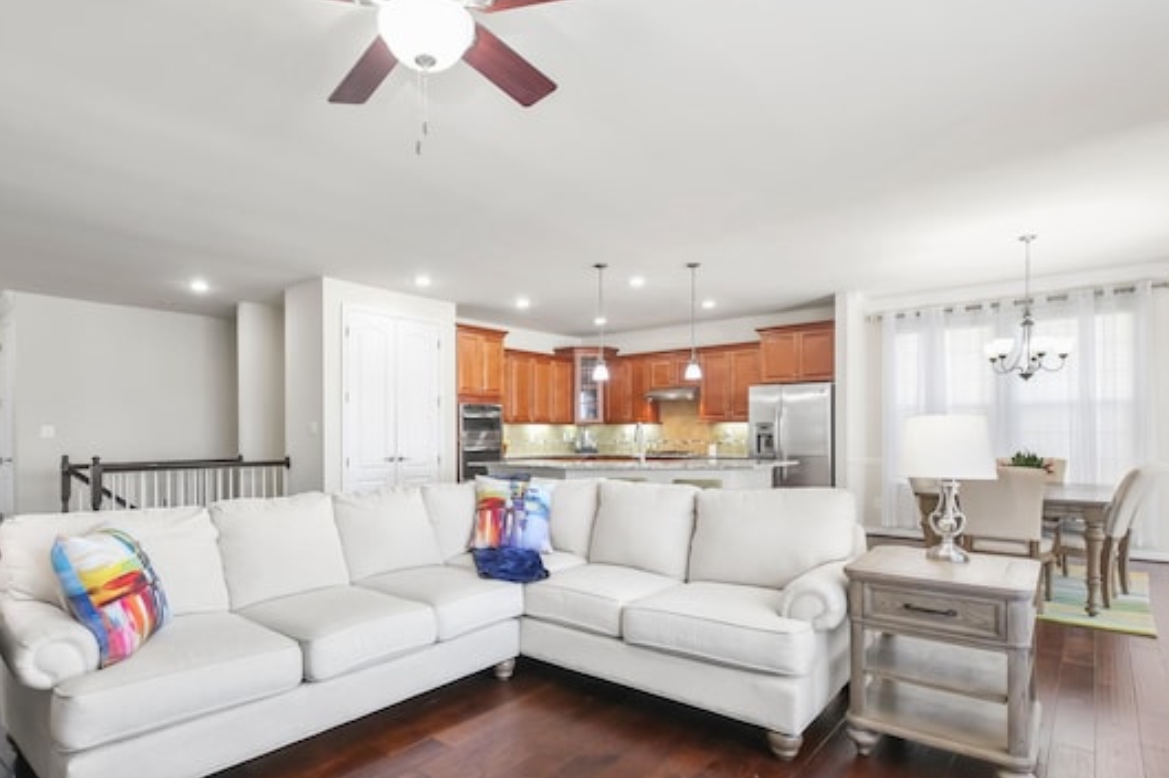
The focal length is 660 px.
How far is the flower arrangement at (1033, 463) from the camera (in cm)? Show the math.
Edge pixels: (1008, 458), (1053, 466)
Real size ≈ 35.0 cm
Size in pixels = √((1053 - 1008)² + (466 - 458)²) = 46 px
Depth = focal length × real size / size in pixels = 660 × 35.0 / 46 = 502.2 cm
